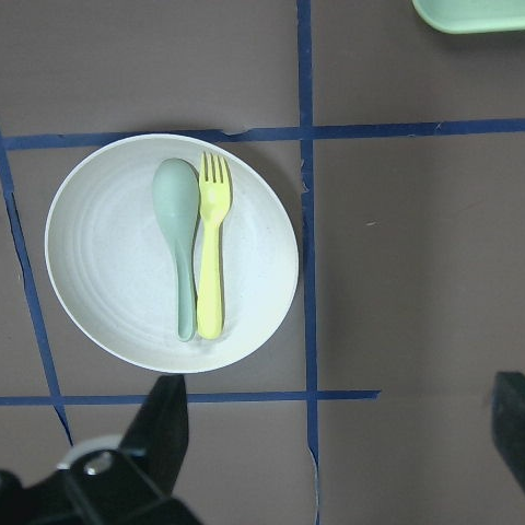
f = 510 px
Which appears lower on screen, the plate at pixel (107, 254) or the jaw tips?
the jaw tips
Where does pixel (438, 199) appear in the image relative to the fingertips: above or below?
above
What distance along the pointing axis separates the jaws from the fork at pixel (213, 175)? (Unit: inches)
9.6
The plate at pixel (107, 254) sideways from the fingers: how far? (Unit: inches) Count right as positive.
-7.0
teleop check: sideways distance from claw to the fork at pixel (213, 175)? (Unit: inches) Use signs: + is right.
-3.3
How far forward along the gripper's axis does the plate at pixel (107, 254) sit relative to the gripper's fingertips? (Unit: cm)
26.5
